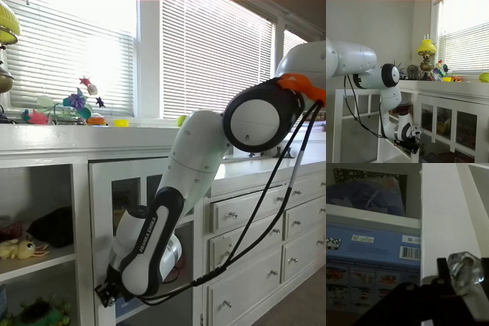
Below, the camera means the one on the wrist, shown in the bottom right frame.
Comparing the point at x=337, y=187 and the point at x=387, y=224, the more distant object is the point at x=337, y=187.
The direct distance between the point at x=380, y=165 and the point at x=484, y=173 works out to 27.0 cm.
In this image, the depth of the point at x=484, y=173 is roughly 54.2 cm.
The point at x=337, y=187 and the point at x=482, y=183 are 38.1 cm apart.
